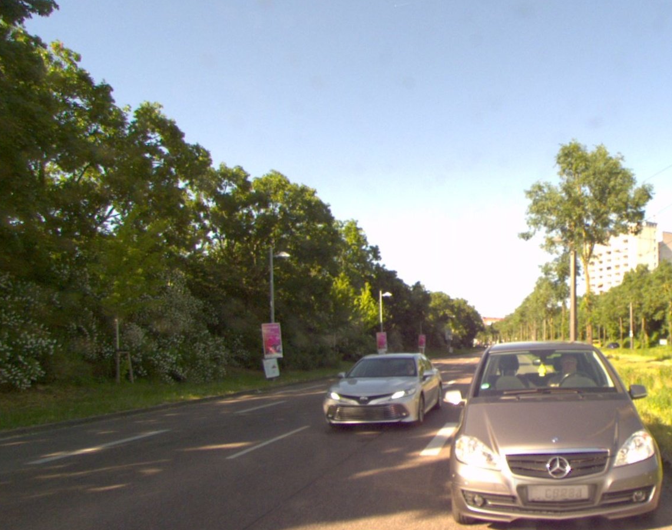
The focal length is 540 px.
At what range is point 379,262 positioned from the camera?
59.1 metres

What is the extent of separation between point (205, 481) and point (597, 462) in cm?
552

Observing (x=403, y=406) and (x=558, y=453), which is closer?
(x=558, y=453)

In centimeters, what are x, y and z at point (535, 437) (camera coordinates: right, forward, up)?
(158, 393, -136)

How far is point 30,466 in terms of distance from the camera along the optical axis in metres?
9.86

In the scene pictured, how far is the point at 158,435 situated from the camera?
1247 centimetres

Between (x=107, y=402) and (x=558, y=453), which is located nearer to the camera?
(x=558, y=453)

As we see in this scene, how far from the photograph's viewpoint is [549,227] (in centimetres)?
1701

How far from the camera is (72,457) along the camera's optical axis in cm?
1048

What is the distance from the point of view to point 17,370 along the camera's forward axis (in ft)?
58.7

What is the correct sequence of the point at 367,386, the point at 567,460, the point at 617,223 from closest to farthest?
the point at 567,460, the point at 367,386, the point at 617,223

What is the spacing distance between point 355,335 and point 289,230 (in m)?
19.9

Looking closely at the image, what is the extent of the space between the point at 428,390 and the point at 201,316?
66.4 ft

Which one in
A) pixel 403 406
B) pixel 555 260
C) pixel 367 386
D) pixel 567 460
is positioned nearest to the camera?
pixel 567 460

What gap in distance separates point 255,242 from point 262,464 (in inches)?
1143

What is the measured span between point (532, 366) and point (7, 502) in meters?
6.45

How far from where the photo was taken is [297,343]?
3629cm

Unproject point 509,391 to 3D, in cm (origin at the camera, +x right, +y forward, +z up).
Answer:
(197, 576, -142)

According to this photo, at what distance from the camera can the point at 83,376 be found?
2035 cm

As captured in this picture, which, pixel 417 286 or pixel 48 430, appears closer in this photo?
pixel 48 430

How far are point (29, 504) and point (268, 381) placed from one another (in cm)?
1926

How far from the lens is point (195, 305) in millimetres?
28352

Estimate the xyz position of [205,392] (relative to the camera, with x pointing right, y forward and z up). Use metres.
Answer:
(-4.40, 21.13, -4.69)
